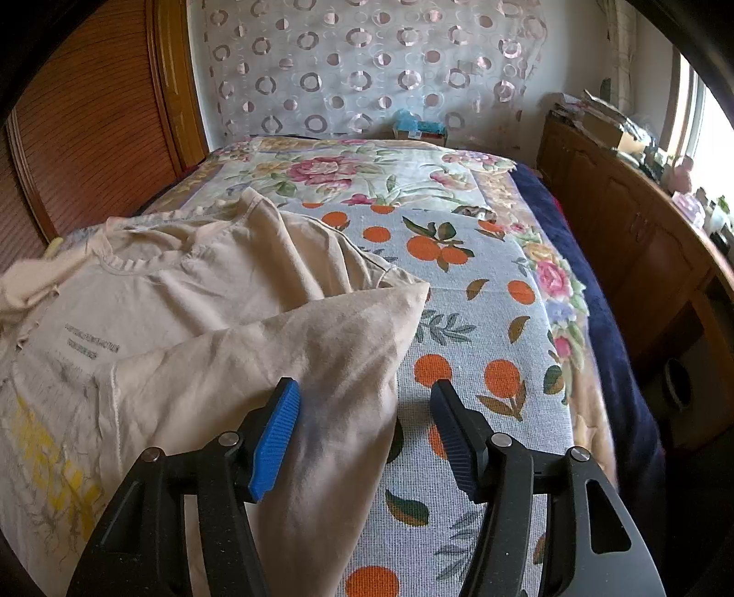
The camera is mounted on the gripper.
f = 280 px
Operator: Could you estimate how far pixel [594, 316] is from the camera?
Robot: ~0.413m
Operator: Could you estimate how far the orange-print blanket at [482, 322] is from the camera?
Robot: ~0.136m
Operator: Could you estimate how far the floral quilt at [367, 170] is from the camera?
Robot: ~0.795m
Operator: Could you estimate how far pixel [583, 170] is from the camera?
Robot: ~0.999m
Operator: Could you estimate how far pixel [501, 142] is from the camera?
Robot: ~1.433m
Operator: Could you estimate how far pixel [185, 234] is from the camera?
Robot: ~0.184m
